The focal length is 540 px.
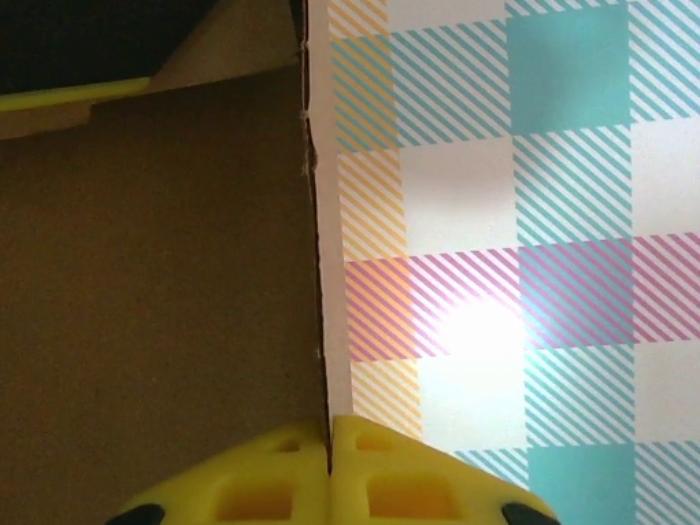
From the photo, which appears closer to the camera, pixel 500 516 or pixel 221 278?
pixel 500 516

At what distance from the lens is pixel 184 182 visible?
5.24 inches

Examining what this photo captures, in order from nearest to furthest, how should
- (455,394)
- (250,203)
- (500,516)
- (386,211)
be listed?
1. (500,516)
2. (250,203)
3. (386,211)
4. (455,394)

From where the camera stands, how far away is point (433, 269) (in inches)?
17.47

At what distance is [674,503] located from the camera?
0.478 m

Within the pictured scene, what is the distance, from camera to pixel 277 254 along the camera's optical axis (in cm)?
12.7

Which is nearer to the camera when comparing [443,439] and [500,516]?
[500,516]

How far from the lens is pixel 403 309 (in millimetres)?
452

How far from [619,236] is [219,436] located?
1.296ft

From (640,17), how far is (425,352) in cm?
30.3

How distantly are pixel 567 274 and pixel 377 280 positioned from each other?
5.98 inches

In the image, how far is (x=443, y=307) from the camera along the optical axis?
1.477ft

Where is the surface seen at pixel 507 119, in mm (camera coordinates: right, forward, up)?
(121, 417, 110)

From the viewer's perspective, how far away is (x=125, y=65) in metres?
0.087

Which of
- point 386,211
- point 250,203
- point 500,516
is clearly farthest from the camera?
point 386,211

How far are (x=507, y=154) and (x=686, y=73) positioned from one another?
0.141 m

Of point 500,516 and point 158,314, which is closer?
point 500,516

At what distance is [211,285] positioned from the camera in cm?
13.2

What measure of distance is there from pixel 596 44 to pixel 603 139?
0.230ft

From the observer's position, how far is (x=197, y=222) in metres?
0.133

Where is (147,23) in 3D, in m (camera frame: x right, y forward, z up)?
(-0.032, 0.081, 0.037)

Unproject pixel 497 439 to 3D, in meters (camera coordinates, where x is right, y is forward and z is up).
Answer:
(0.126, 0.472, -0.151)

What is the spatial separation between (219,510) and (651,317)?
0.455 metres
